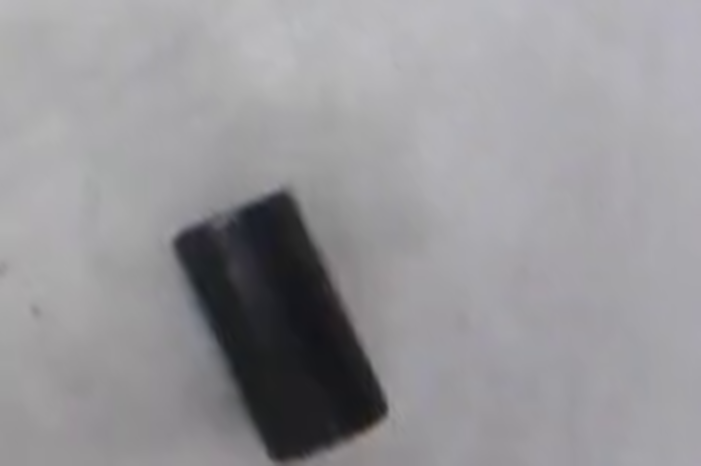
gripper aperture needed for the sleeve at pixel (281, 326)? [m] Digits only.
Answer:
0.020
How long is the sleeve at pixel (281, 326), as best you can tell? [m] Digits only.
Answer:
0.039
